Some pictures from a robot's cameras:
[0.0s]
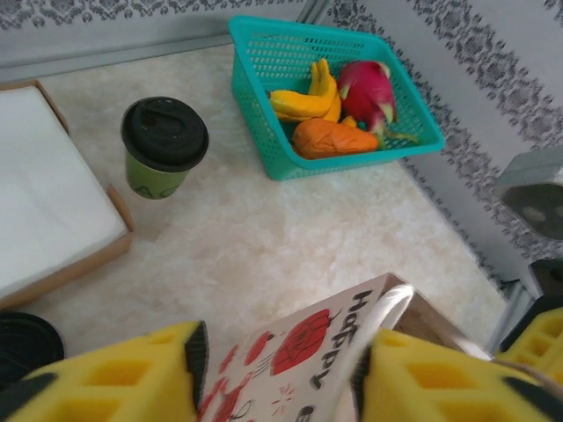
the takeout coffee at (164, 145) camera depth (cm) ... 33.8
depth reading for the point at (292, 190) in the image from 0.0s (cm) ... 54.8
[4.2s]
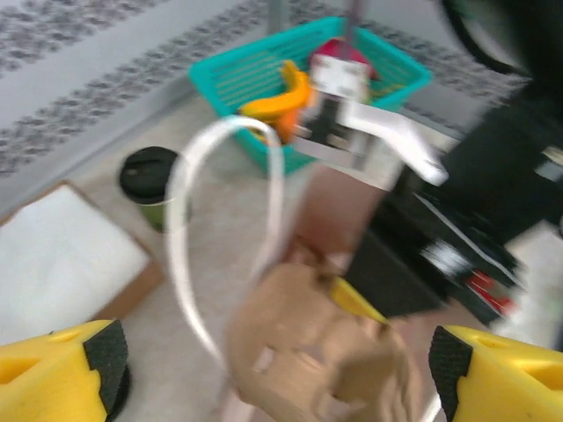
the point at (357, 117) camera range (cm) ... 16.4
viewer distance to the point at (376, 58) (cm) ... 65.2
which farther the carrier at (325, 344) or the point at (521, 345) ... carrier at (325, 344)
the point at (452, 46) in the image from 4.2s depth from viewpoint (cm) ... 62.6
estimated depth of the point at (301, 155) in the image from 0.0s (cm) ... 52.5
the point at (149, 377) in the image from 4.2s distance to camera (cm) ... 40.4
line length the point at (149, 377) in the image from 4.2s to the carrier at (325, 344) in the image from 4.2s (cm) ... 28.3
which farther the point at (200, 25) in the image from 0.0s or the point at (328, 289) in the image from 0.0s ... point at (200, 25) in the image from 0.0s
